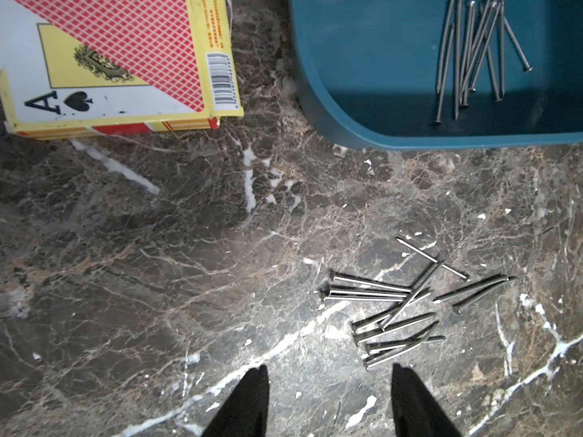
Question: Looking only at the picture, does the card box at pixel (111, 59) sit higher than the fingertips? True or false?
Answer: true

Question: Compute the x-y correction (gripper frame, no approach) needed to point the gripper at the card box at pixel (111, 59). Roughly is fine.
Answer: left: 11 centimetres; up: 10 centimetres

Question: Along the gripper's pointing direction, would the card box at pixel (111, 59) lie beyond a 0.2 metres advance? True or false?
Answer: false

